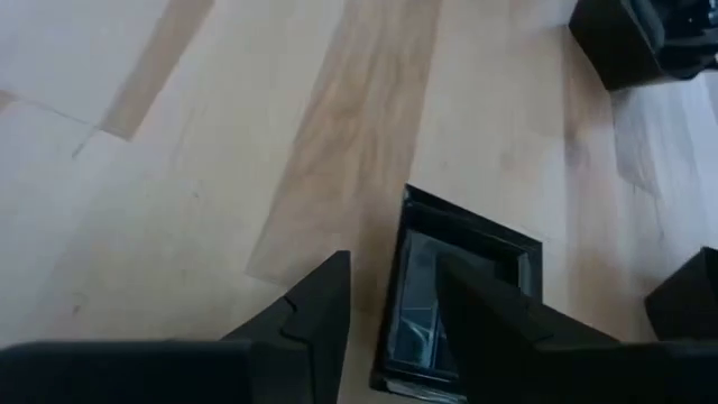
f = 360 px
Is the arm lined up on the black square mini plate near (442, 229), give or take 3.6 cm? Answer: Yes.
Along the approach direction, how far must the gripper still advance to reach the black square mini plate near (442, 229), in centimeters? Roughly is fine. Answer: 3 cm.
